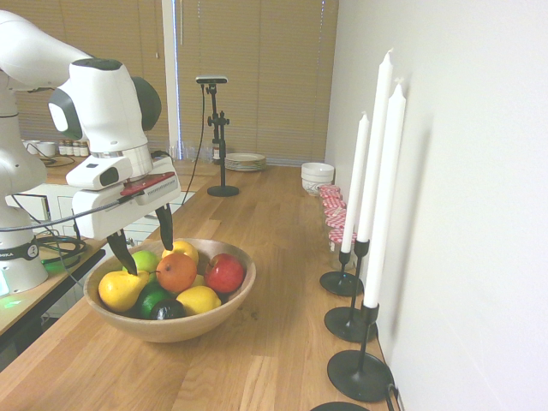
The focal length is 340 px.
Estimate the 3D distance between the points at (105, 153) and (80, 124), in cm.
6.6
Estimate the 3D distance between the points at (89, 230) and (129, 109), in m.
0.192
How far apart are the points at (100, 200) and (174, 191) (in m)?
0.153
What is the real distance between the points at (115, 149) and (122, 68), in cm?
12.1
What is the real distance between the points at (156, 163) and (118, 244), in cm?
15.4
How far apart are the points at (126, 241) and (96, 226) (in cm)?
6.9
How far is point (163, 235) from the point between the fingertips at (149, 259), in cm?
5.1
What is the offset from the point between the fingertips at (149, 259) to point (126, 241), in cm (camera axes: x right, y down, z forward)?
-1.5, -4.2, -6.4
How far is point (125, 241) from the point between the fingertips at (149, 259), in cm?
7.9
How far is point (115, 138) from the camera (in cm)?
50.7
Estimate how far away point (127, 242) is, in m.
0.571
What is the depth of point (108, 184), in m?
0.512
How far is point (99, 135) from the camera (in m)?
0.504
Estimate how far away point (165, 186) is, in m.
0.624
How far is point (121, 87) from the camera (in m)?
0.493
